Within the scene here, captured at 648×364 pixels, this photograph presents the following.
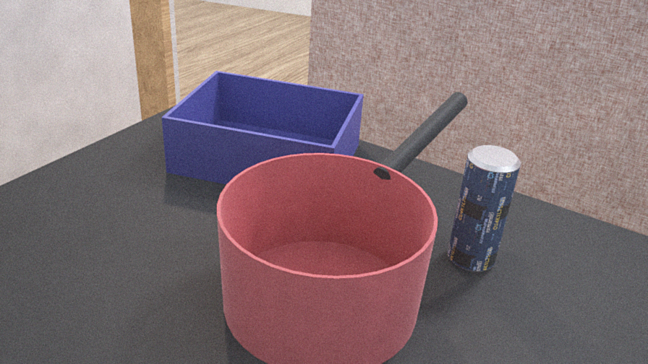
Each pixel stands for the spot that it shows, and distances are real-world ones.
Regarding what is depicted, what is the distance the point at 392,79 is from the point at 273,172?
2.157 feet

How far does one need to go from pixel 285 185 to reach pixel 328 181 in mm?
47

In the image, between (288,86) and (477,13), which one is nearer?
(288,86)

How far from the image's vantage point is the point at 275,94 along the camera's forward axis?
90.4 cm

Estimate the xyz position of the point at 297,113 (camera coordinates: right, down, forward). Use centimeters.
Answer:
(-3.9, -10.1, 91.1)

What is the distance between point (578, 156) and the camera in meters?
1.099

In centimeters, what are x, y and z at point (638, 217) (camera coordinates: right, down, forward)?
(55.3, 6.3, 108.8)

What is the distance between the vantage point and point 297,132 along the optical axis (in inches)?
36.50

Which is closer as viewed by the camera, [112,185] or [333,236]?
[333,236]

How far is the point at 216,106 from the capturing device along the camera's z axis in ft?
3.051

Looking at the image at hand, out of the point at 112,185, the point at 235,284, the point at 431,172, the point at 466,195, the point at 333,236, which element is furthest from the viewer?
the point at 431,172

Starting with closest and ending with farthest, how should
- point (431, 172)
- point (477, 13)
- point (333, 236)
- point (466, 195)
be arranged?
point (466, 195) < point (333, 236) < point (431, 172) < point (477, 13)

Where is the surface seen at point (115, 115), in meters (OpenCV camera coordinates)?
(-0.387, -0.123, 1.148)

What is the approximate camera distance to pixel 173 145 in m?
0.791

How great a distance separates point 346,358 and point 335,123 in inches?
17.32

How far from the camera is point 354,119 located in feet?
2.752

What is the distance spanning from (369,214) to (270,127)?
319 mm

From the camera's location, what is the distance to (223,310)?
1.970 feet

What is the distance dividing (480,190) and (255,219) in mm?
233

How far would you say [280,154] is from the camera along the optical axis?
75.7 centimetres

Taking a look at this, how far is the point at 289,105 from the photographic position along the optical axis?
2.977ft

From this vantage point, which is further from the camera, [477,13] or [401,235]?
[477,13]

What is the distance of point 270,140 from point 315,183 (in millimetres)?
115
